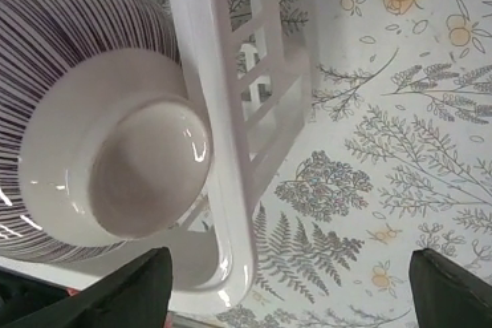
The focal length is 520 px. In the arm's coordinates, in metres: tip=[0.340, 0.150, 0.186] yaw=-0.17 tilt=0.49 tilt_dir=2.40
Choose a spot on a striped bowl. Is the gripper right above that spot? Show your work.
Striped bowl: pixel (15, 27)
Where the gripper would land: (426, 31)
Gap right in the image ≈ -0.085 m
Gap up in the image ≈ 0.049 m
Image right, in the arm's axes = (cos(yaw), sin(yaw)) = (cos(-0.17), sin(-0.17)) = (0.986, -0.169)
Image up, in the arm's axes = (-sin(yaw), cos(yaw)) = (0.169, 0.986)
Move = gap right · image right + gap up · image up = -0.085 · (0.986, -0.169) + 0.049 · (0.169, 0.986) = (-0.076, 0.063) m
Goal = tip + move = (0.340, 0.150) + (-0.076, 0.063) = (0.264, 0.213) m
Length of the move = √((-0.076)² + 0.063²) = 0.099 m
Lined up (within 0.02 m)? 0.099 ≥ 0.02, so no
